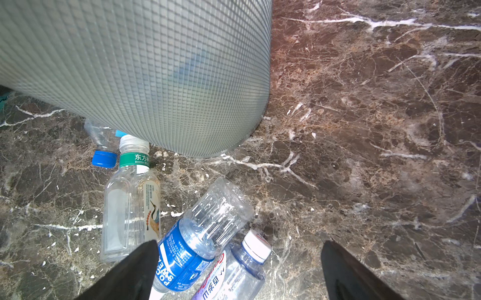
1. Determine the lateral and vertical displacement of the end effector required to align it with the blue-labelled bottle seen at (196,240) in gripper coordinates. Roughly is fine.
To center the blue-labelled bottle seen at (196,240) on the tool axis, the gripper moves 0.04 m to the left and 0.07 m down.
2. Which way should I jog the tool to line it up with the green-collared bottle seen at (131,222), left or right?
The answer is left.
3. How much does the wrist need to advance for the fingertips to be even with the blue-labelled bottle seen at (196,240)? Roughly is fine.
About 0.06 m along the axis.
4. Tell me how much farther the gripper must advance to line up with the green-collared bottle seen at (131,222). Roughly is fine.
0.09 m more.
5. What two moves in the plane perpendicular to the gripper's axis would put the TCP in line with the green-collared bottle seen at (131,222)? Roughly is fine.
To center the green-collared bottle seen at (131,222) on the tool axis, the gripper moves 0.13 m to the left and 0.08 m down.
